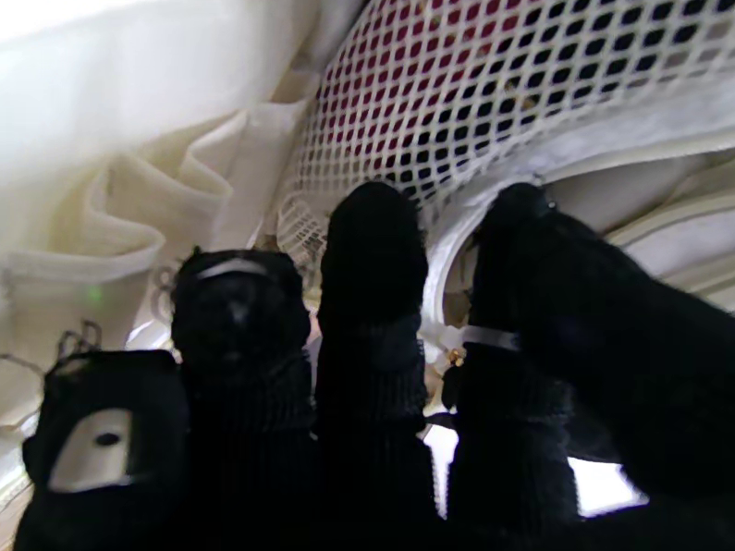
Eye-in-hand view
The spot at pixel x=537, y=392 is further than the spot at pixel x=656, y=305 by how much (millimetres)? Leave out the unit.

36

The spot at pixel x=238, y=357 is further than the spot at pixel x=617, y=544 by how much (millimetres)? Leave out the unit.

30

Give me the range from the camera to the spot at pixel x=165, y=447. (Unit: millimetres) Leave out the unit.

66

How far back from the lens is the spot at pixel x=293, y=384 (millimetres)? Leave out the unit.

83

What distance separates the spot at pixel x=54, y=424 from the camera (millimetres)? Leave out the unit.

65

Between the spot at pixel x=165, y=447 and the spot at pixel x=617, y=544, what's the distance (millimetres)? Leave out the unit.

54

